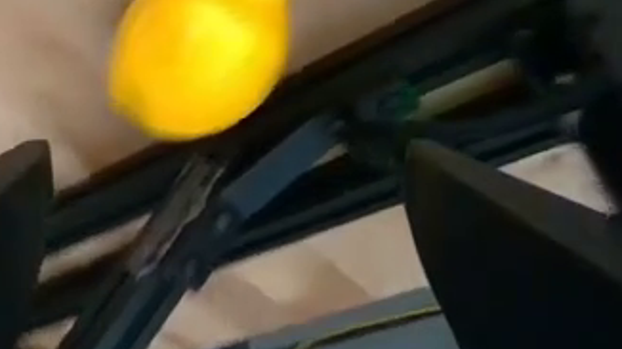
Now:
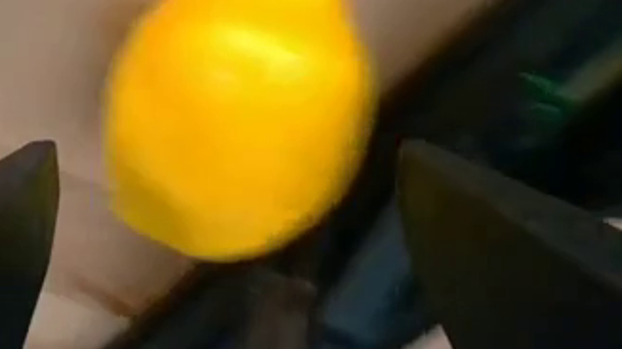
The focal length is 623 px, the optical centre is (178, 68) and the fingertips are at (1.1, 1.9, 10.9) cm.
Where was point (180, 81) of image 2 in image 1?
[174, 25]
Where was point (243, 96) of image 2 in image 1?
[206, 49]
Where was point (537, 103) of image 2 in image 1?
[402, 98]
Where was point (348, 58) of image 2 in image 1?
[276, 41]
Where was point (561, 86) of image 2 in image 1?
[420, 92]
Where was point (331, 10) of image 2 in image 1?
[275, 8]
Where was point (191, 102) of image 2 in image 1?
[177, 40]
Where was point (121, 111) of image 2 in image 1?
[129, 39]
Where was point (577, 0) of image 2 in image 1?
[439, 40]
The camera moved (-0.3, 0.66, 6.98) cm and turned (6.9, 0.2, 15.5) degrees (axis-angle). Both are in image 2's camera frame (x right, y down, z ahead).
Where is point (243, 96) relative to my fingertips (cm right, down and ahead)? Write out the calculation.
Same point in image 1: (206, 49)
Lens distortion: small
With the camera's turn undone = (206, 49) rotated by (-6.9, -0.2, -15.5) degrees = (208, 117)
Disparity in x = 208 − 243 = -35 px
Pixels from centre = 208 − 178 = 30 px
Depth = (focal length × move right − pixels from centre × move ahead) / disparity = (623 × (-0.3) − 30 × 6.98) / (-35) = (-186.9 − 209.4) / (-35) = -396.3 / (-35) = 11.3 cm
Right of the camera = (x − centre x) × depth / focal length = (243 − 178) × 11.3 / 623 = 1.2 cm
Down from the camera = (y − centre y) × depth / focal length = (96 − 68) × 11.3 / 623 = 0.5 cm
From the fingertips = (right, down, depth) − fingertips = (1.2, 0.5, 11.3) − (1.1, 1.9, 10.9) = (0.1, -1.4, 0.4) cm
Between the fingers? maybe
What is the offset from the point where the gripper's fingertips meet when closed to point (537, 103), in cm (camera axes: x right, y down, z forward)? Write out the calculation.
Same point in image 1: (402, 98)
Lens distortion: small
With the camera's turn undone = (402, 98) rotated by (-6.9, -0.2, -15.5) degrees = (411, 112)
Disparity in x = 411 − 537 = -126 px
Pixels from centre = 411 − 178 = 233 px
Depth = (focal length × move right − pixels from centre × move ahead) / disparity = (623 × (-0.3) − 233 × 6.98) / (-126) = (-186.9 − 1626.34) / (-126) = -1813.24 / (-126) = 14.4 cm
Right of the camera = (x − centre x) × depth / focal length = (537 − 178) × 14.4 / 623 = 8.3 cm
Down from the camera = (y − centre y) × depth / focal length = (103 − 68) × 14.4 / 623 = 0.8 cm
From the fingertips = (right, down, depth) − fingertips = (8.3, 0.8, 14.4) − (1.1, 1.9, 10.9) = (7.2, -1.1, 3.5) cm
Between the fingers? no
